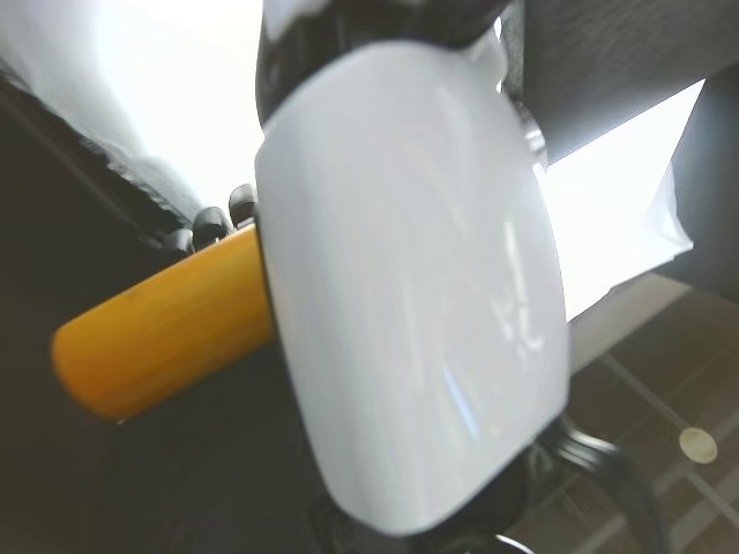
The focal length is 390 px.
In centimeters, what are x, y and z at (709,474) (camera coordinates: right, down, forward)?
(153.0, 77.4, 174.4)

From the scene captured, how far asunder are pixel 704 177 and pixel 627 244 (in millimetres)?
137

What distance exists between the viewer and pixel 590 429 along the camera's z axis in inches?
75.73

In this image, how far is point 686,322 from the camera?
1.949 meters

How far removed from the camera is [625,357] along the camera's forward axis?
198.6 cm

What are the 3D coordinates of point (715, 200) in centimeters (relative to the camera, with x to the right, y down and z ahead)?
(52.0, -17.4, 58.2)

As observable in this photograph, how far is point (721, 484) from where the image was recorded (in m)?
1.730

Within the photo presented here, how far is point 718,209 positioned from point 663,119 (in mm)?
256

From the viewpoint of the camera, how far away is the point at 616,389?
6.403ft

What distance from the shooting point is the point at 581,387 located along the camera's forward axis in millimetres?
1992

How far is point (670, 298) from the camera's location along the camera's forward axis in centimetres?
195.9

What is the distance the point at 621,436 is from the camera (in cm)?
187.3

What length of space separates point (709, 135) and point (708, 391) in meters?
1.906

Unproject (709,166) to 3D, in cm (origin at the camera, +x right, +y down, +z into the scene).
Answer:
(47.5, -21.0, 54.1)

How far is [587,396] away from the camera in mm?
1972
